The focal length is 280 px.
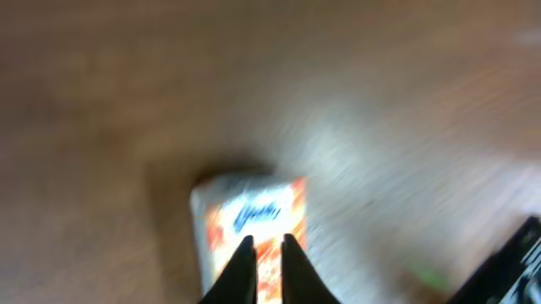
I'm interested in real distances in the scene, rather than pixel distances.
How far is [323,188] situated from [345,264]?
2.65 inches

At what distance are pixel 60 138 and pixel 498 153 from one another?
0.382 m

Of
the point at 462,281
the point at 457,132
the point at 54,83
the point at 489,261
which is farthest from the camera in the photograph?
the point at 489,261

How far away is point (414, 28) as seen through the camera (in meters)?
0.192

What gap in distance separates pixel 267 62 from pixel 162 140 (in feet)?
0.212

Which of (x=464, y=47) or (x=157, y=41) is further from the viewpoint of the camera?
(x=464, y=47)

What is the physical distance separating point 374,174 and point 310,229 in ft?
0.210

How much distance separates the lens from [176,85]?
0.396 ft

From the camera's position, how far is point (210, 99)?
129 mm

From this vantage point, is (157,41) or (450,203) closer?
(157,41)

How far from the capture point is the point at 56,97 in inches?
3.95

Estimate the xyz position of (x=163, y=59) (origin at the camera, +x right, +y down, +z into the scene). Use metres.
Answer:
(-0.046, -0.040, 0.116)

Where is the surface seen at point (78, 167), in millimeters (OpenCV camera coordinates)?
(-77, 6, 108)

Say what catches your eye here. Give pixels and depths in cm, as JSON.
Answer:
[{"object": "orange packet", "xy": [246, 209], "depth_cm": 12.1}]

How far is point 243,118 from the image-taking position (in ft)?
0.458

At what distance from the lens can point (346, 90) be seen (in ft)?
0.560

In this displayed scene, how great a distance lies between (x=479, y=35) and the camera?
0.236 meters

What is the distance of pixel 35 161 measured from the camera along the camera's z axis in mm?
101
